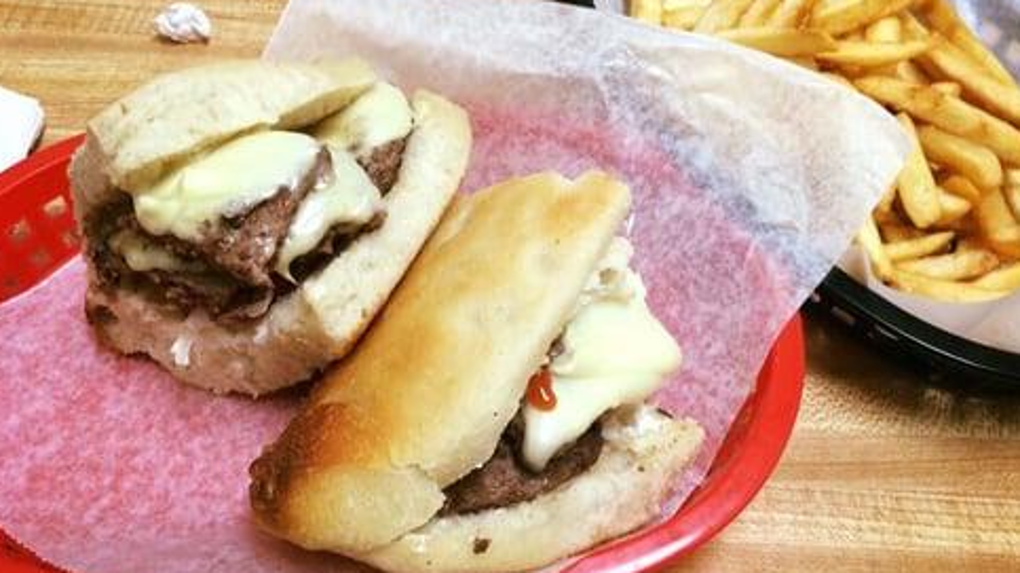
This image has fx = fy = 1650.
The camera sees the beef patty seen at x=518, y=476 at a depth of 16.5 inches.
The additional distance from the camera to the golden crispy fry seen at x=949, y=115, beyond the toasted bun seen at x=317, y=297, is 3.5 inches.
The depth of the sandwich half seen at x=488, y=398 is 16.0 inches.
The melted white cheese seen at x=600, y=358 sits 17.0 inches from the camera.
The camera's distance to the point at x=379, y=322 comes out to 17.4 inches.
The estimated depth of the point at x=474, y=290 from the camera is 16.7 inches.
